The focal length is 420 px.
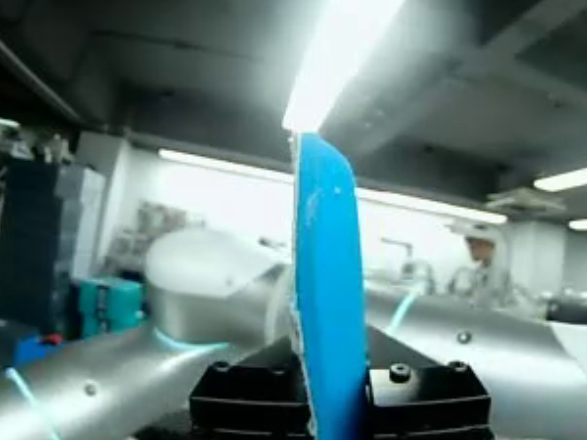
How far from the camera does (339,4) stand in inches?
70.60

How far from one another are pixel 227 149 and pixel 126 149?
1.666m

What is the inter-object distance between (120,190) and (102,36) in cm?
243.9

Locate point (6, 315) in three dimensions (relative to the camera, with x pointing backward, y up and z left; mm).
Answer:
(-1572, -478, 1358)

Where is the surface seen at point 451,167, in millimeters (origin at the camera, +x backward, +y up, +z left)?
(-5129, 677, -2063)

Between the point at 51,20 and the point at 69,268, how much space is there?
9.838 ft

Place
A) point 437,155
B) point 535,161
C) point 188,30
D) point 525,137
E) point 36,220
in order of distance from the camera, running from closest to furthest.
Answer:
1. point 36,220
2. point 188,30
3. point 525,137
4. point 535,161
5. point 437,155

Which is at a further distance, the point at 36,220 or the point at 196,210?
the point at 196,210

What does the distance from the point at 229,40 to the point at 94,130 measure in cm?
309.1

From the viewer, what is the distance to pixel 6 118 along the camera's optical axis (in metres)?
4.690

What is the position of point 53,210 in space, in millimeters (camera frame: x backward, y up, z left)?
(-1651, 20, 1089)

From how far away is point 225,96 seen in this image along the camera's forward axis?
179.14 inches

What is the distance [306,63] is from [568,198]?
4.576 metres

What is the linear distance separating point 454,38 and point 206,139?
11.329 ft

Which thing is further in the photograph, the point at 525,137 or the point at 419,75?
the point at 525,137

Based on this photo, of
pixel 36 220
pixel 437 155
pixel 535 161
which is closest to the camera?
pixel 36 220

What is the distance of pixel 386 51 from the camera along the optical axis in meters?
2.961

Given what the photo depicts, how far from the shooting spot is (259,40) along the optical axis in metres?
3.225

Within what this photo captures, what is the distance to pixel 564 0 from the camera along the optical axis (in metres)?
1.456

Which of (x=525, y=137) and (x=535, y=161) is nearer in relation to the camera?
(x=525, y=137)

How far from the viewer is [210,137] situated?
16.872 ft

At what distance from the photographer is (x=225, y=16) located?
2955 millimetres

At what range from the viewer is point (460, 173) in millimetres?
5120
